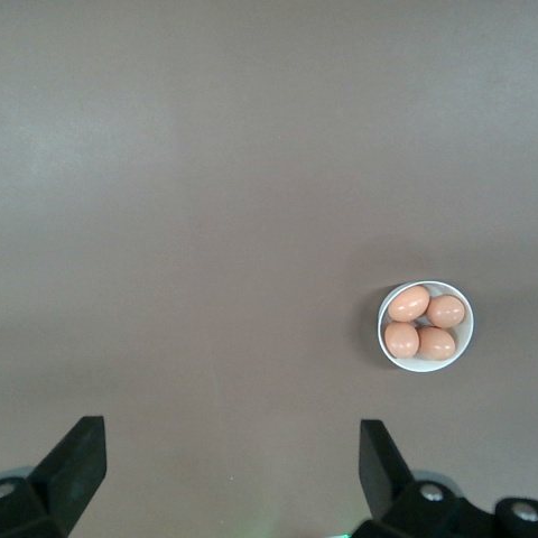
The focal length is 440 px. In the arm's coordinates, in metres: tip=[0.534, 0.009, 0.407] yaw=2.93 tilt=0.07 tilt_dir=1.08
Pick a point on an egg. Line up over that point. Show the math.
Egg: pixel (410, 303)
Going straight down, the gripper lands at: (259, 260)
Offset right in the image ≈ 0.185 m
Offset up in the image ≈ -0.048 m
Image right, in the arm's axes = (cos(yaw), sin(yaw)) = (cos(2.93), sin(2.93)) = (-0.978, 0.210)
Image up, in the arm's axes = (-sin(yaw), cos(yaw)) = (-0.210, -0.978)
Move = offset right × image right + offset up × image up = 0.185 × (-0.978, 0.210) + (-0.048) × (-0.210, -0.978) = (-0.171, 0.086) m
New position = tip + move = (0.534, 0.009) + (-0.171, 0.086) = (0.363, 0.095) m
Distance to move = √((-0.171)² + 0.086²) = 0.191 m
Lined up before the move (within 0.02 m)? 0.191 ≥ 0.02, so no
